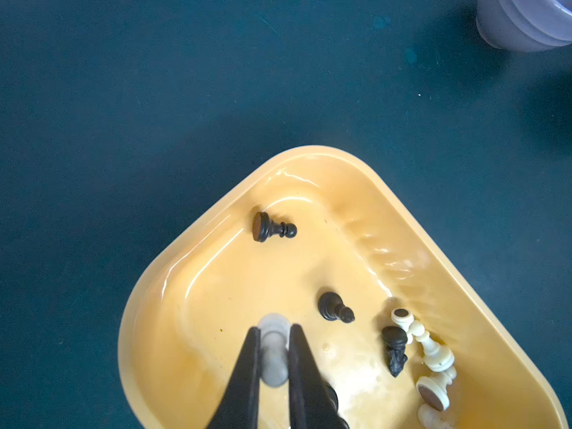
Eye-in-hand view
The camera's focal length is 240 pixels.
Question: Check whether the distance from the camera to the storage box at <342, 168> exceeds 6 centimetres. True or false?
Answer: true

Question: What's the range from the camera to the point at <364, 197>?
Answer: 15.3 centimetres

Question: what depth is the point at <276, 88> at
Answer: 20.5 centimetres

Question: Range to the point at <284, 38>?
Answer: 21.3 centimetres

